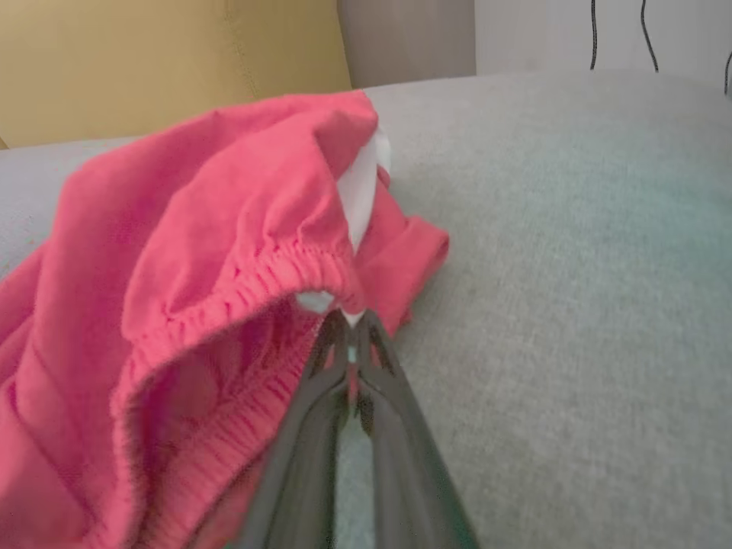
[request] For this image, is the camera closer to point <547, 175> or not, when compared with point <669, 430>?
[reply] no
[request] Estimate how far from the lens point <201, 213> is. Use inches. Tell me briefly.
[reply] 4.5 inches.
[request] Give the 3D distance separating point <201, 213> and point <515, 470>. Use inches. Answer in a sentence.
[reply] It comes to 4.6 inches.
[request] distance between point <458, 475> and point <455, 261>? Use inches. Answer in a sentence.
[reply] It comes to 3.5 inches.
